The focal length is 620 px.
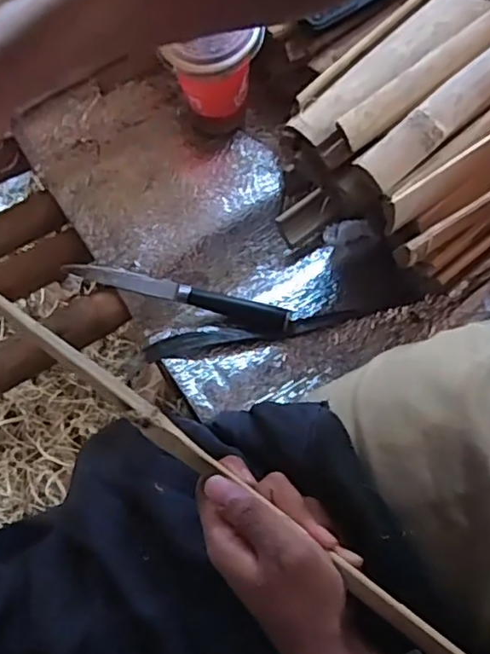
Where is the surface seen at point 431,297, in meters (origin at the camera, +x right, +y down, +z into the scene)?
(0.173, -0.025, 0.612)

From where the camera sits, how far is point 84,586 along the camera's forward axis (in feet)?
1.429

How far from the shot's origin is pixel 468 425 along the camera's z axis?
0.398 metres

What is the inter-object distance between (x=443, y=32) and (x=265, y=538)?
1.380 ft

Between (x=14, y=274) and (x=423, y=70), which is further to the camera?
(x=14, y=274)

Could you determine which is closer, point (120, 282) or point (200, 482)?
point (200, 482)

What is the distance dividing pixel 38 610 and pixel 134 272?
32.3 centimetres

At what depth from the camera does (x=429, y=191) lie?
513 mm

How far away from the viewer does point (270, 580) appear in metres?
0.335

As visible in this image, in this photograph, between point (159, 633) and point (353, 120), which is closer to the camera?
point (159, 633)

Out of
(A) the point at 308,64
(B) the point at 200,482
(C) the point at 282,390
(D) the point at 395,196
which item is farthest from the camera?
(A) the point at 308,64

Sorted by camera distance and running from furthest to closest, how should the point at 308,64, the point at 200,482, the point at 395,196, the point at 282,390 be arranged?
the point at 308,64
the point at 282,390
the point at 395,196
the point at 200,482

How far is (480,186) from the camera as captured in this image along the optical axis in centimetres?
53.7

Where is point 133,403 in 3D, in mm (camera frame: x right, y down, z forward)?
(-70, 48, 383)

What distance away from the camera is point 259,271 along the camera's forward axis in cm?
63.7

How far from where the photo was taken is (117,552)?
1.436 ft

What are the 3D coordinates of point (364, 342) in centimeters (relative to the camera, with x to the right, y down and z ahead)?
(11.0, 1.6, 59.9)

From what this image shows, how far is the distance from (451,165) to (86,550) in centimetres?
40.8

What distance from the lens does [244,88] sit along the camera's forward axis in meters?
0.623

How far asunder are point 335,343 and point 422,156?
0.567 feet

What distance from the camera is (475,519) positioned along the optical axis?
37.5cm

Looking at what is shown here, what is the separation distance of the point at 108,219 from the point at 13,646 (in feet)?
1.324

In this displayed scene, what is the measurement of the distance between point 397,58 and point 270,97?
0.559 feet
